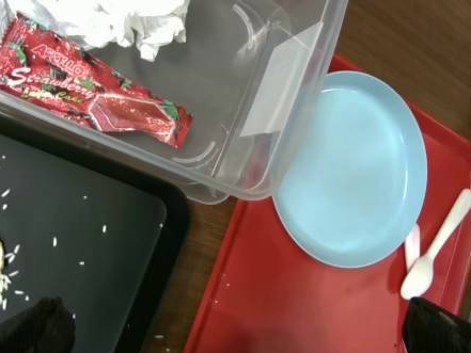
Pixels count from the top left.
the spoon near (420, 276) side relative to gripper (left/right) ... right
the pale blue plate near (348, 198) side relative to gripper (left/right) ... right
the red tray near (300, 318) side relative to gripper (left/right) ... right
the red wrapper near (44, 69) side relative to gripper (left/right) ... left
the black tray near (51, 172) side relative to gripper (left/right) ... left
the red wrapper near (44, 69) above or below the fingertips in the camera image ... above
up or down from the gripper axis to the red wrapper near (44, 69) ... up
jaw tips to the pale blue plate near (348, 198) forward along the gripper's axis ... 23.6 centimeters
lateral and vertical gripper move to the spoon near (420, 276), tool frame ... right: 19.2 centimeters and down: 16.8 centimeters
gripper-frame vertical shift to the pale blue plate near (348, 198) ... down: 8.4 centimeters
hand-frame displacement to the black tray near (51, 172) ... left: 13.3 centimeters, down: 2.3 centimeters and forward: 15.7 centimeters
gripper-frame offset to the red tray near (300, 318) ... right: 5.9 centimeters, down: 17.9 centimeters and forward: 17.1 centimeters
